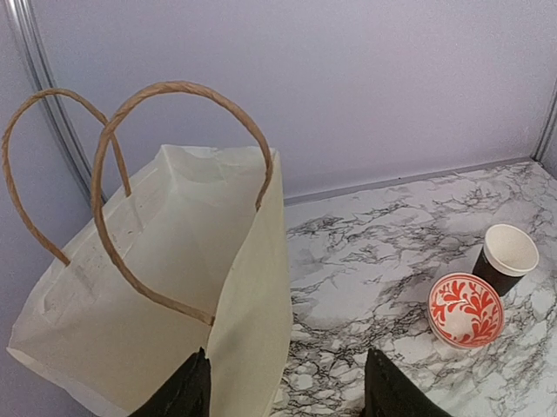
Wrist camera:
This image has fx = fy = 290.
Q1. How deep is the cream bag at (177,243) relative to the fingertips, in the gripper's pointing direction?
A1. 16 centimetres

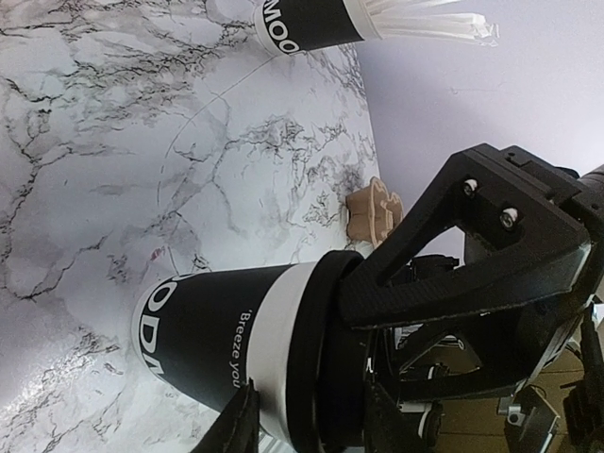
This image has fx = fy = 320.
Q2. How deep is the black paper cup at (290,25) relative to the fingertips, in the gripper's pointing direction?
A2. 24 centimetres

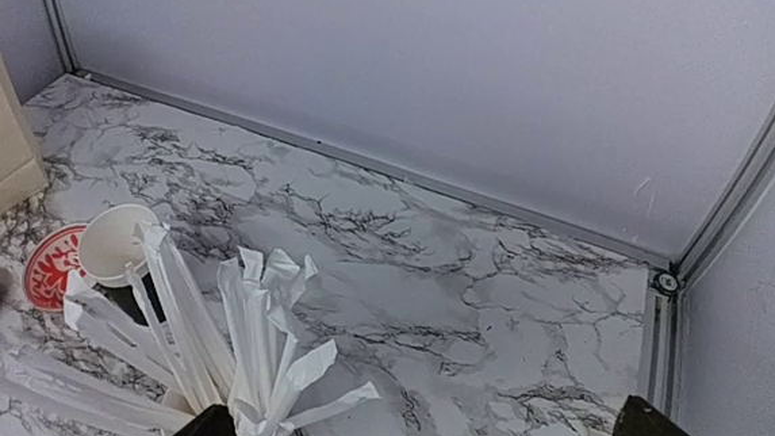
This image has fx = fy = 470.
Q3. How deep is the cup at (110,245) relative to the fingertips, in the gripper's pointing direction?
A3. 26 centimetres

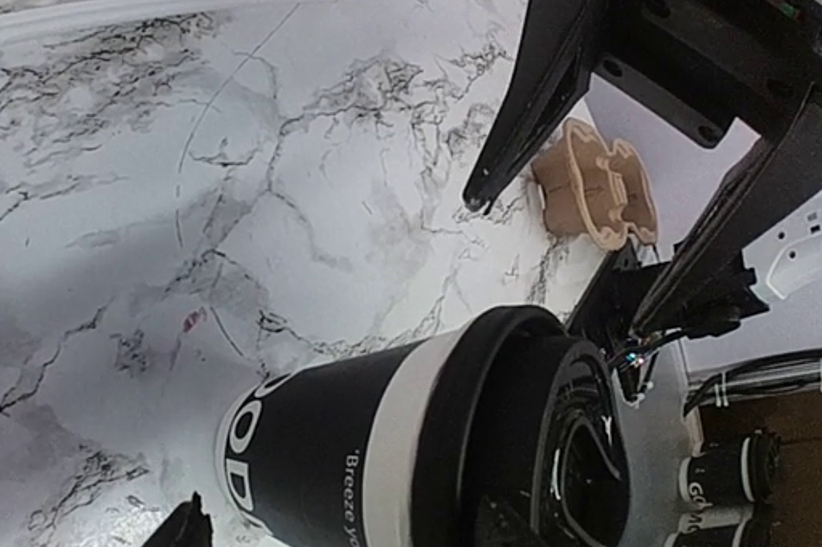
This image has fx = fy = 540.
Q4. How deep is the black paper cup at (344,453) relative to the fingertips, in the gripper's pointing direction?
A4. 3 centimetres

